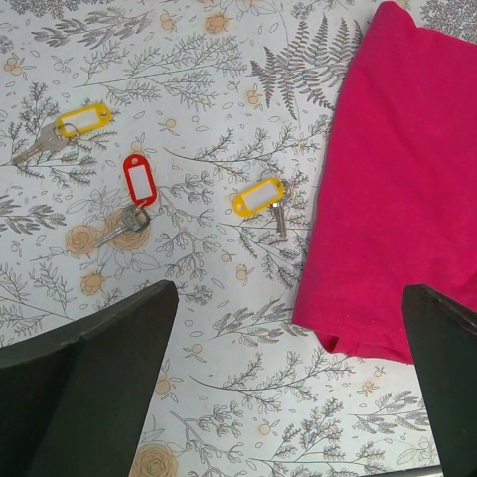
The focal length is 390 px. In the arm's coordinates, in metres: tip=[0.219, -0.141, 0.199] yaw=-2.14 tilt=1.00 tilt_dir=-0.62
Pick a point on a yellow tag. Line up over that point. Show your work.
Yellow tag: pixel (75, 123)
Going straight down, the gripper lands at: (275, 292)
Error right in the picture ≈ -0.180 m
Error up in the picture ≈ 0.148 m
Picture right, in the arm's axes = (cos(yaw), sin(yaw)) = (cos(-2.14), sin(-2.14)) = (-0.539, -0.842)
Picture up, in the arm's axes = (-sin(yaw), cos(yaw)) = (0.842, -0.539)
Move = error right · picture right + error up · picture up = -0.180 · (-0.539, -0.842) + 0.148 · (0.842, -0.539) = (0.222, 0.072) m
Target = tip + move = (0.219, -0.141) + (0.222, 0.072) = (0.441, -0.069) m
Length of the move = √(0.222² + 0.072²) = 0.233 m
Lined up before the move (within 0.02 m)? 0.233 ≥ 0.02, so no
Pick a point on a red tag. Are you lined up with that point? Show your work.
Red tag: pixel (139, 176)
Going straight down, the gripper lands at: (275, 292)
Error right in the picture ≈ -0.120 m
Error up in the picture ≈ 0.101 m
Picture right, in the arm's axes = (cos(yaw), sin(yaw)) = (cos(-2.14), sin(-2.14)) = (-0.539, -0.842)
Picture up, in the arm's axes = (-sin(yaw), cos(yaw)) = (0.842, -0.539)
Move = error right · picture right + error up · picture up = -0.120 · (-0.539, -0.842) + 0.101 · (0.842, -0.539) = (0.150, 0.047) m
Target = tip + move = (0.219, -0.141) + (0.150, 0.047) = (0.369, -0.094) m
Length of the move = √(0.150² + 0.047²) = 0.157 m
Lined up (within 0.02 m)? 0.157 ≥ 0.02, so no
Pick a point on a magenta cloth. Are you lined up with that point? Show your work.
Magenta cloth: pixel (446, 176)
Going straight down, the gripper lands at: (275, 292)
Error right in the picture ≈ 0.150 m
Error up in the picture ≈ 0.102 m
Picture right, in the arm's axes = (cos(yaw), sin(yaw)) = (cos(-2.14), sin(-2.14)) = (-0.539, -0.842)
Picture up, in the arm's axes = (-sin(yaw), cos(yaw)) = (0.842, -0.539)
Move = error right · picture right + error up · picture up = 0.150 · (-0.539, -0.842) + 0.102 · (0.842, -0.539) = (0.005, -0.181) m
Target = tip + move = (0.219, -0.141) + (0.005, -0.181) = (0.224, -0.322) m
Length of the move = √(0.005² + (-0.181)²) = 0.181 m
Lined up (within 0.02 m)? 0.181 ≥ 0.02, so no
